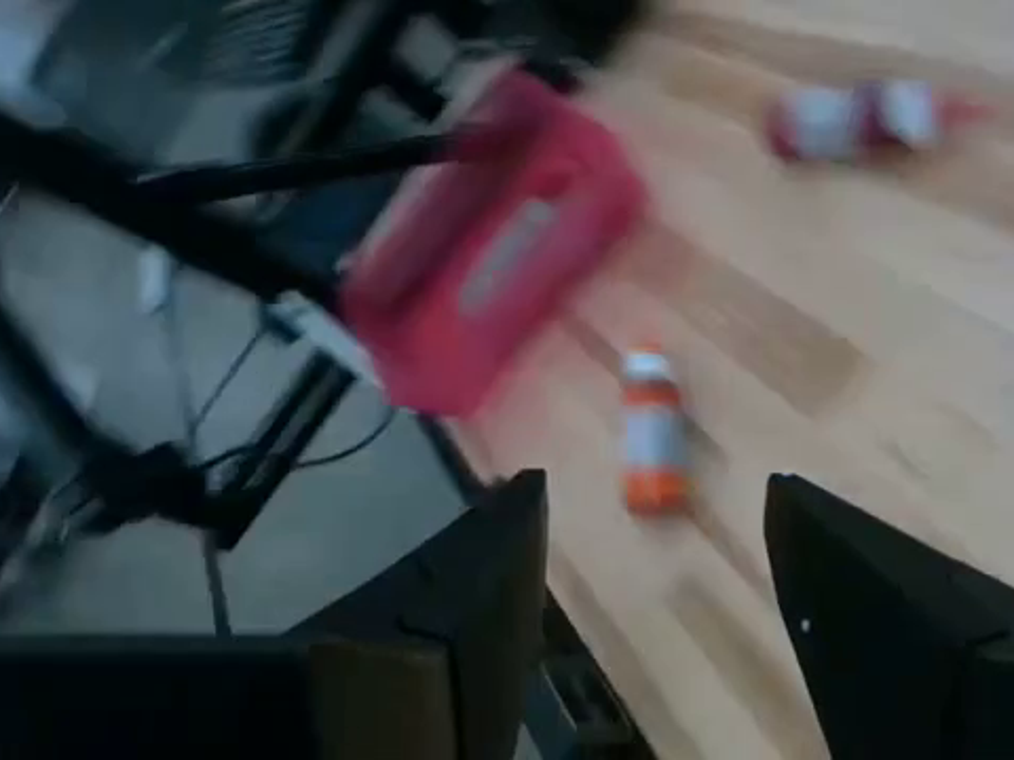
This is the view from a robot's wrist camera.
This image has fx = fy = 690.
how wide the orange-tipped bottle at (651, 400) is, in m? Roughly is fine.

0.03 meters.

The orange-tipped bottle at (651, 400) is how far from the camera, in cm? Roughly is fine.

41 centimeters.

